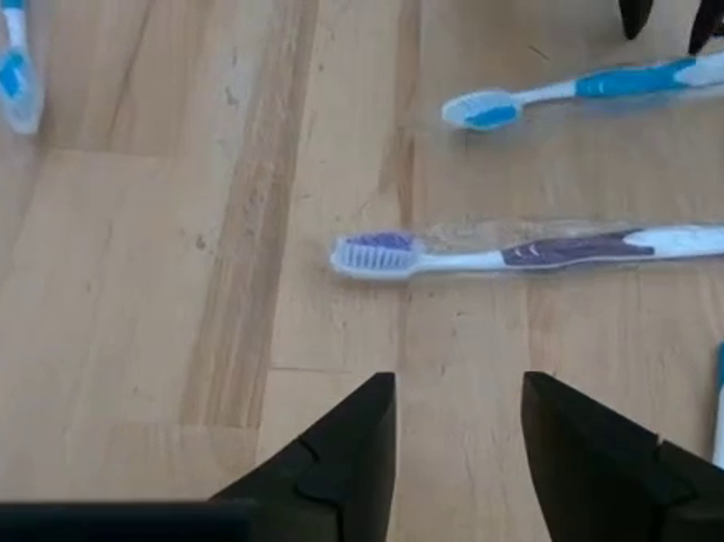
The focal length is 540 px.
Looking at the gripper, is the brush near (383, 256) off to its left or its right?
left

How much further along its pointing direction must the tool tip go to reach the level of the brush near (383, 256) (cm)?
8.8 cm

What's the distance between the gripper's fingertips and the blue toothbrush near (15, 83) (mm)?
196 mm

